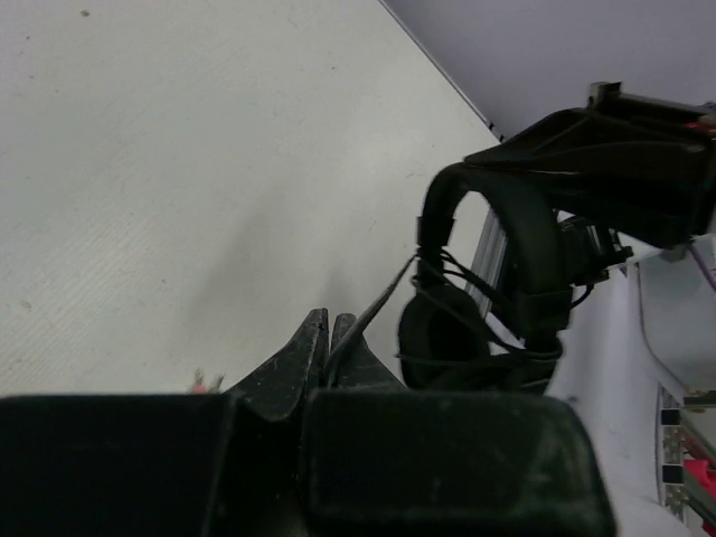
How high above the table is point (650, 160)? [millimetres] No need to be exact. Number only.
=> 289
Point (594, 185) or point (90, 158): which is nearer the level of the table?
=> point (90, 158)
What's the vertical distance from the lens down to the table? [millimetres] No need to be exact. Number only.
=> 352
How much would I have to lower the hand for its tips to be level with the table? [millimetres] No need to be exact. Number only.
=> 230
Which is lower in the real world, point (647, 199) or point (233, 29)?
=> point (233, 29)
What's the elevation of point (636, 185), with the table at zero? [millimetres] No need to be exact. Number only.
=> 277
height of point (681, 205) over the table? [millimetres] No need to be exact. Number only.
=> 292
